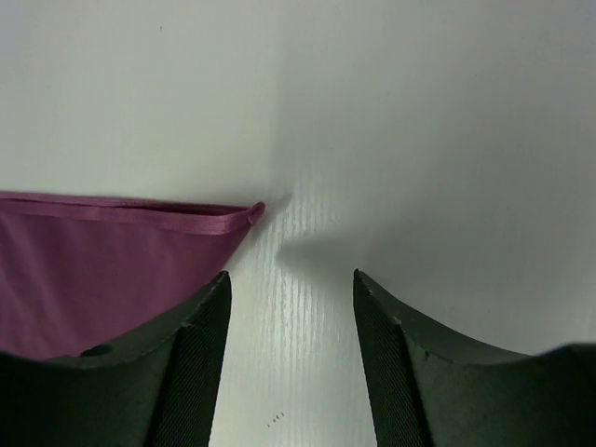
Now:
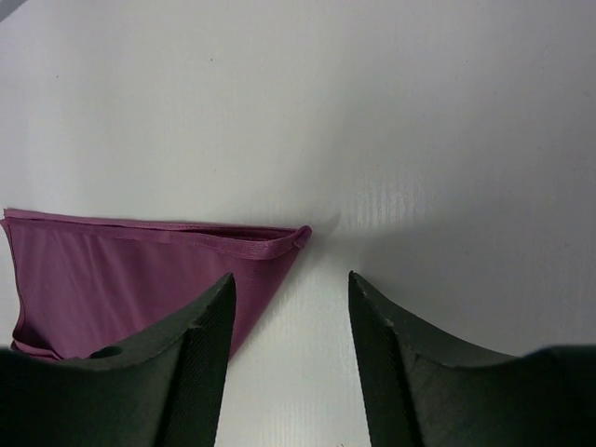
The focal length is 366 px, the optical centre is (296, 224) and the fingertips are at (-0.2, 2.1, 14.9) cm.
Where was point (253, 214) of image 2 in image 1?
[192, 191]
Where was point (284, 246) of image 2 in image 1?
[239, 221]
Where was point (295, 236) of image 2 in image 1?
[250, 211]
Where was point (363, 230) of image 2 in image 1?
[315, 209]
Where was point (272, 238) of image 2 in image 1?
[226, 213]
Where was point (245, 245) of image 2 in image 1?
[196, 220]
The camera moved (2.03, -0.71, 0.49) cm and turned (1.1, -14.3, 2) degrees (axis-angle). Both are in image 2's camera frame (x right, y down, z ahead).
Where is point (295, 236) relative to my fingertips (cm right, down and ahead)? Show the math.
In image 1: (250, 211)
Lens distortion: small
With the camera's turn undone = (250, 211) rotated by (-1.1, 14.3, -2) degrees = (342, 218)
Disparity in x = 342 − 295 = 47 px
Pixels from centre = 342 − 296 = 46 px
Depth = (focal length × move right − pixels from centre × move ahead) ÷ disparity = (366 × 2.03 − 46 × 0.49) ÷ 47 = (742.98 − 22.54) ÷ 47 = 720.44 ÷ 47 = 15.3 cm
Right of the camera = (x − centre x) × depth ÷ focal length = (295 − 296) × 15.3 ÷ 366 = 0.0 cm
Down from the camera = (y − centre y) × depth ÷ focal length = (236 − 224) × 15.3 ÷ 366 = 0.5 cm
From the fingertips = (right, down, depth) − fingertips = (0.0, 0.5, 15.3) − (-0.2, 2.1, 14.9) = (0.2, -1.6, 0.4) cm
Would closing now pinch that exact spot? maybe
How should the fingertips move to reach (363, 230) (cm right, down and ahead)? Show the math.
In image 1: (315, 209)
Lens distortion: small
With the camera's turn undone = (315, 209) rotated by (-1.1, 14.3, -2) degrees = (409, 213)
Disparity in x = 409 − 363 = 46 px
Pixels from centre = 409 − 296 = 113 px
Depth = (focal length × move right − pixels from centre × move ahead) ÷ disparity = (366 × 2.03 − 113 × 0.49) ÷ 46 = (742.98 − 55.37) ÷ 46 = 687.61 ÷ 46 = 14.9 cm
Right of the camera = (x − centre x) × depth ÷ focal length = (363 − 296) × 14.9 ÷ 366 = 2.7 cm
Down from the camera = (y − centre y) × depth ÷ focal length = (230 − 224) × 14.9 ÷ 366 = 0.2 cm
From the fingertips = (right, down, depth) − fingertips = (2.7, 0.2, 14.9) − (-0.2, 2.1, 14.9) = (2.9, -1.9, 0.0) cm
Would closing now pinch that exact spot? maybe
